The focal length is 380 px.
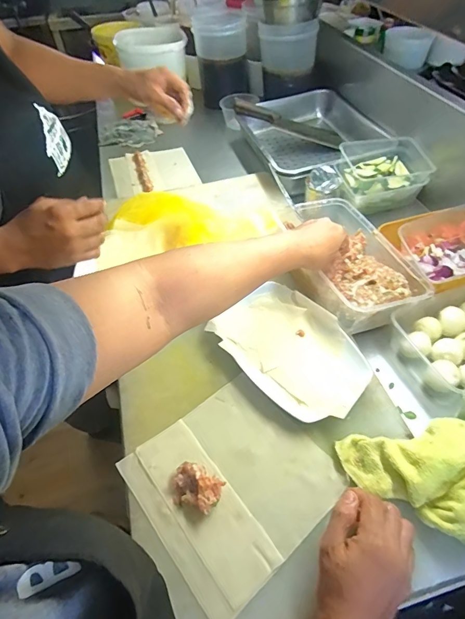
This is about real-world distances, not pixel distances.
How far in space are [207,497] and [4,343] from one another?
313 mm

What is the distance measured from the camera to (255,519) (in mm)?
426

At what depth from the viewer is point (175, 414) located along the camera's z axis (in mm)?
527

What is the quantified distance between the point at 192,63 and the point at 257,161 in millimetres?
404

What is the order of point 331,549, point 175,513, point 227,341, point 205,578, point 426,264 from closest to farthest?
point 331,549 → point 205,578 → point 175,513 → point 227,341 → point 426,264

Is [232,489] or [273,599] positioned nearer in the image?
[273,599]

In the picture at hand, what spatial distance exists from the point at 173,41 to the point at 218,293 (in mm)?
1124

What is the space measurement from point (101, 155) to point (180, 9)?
0.64 meters

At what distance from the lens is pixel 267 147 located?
43.89 inches

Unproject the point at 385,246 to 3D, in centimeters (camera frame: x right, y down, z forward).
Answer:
(26.1, -10.8, 63.9)

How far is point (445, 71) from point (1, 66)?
1.14m

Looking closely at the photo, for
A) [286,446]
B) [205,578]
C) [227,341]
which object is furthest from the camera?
[227,341]

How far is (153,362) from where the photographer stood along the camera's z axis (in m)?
0.56

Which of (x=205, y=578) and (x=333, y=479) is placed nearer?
(x=205, y=578)

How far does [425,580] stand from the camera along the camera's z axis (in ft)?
1.26

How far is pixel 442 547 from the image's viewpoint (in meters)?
0.40

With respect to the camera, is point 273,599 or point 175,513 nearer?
point 273,599

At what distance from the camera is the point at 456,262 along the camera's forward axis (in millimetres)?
621

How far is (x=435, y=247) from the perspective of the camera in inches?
25.46

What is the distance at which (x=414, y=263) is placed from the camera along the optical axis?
24.67 inches

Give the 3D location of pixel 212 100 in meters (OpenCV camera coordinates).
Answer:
(-0.066, -0.709, 1.272)

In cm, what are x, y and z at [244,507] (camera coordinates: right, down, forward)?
(1.4, 23.0, 43.5)

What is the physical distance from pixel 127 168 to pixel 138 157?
4.3 centimetres
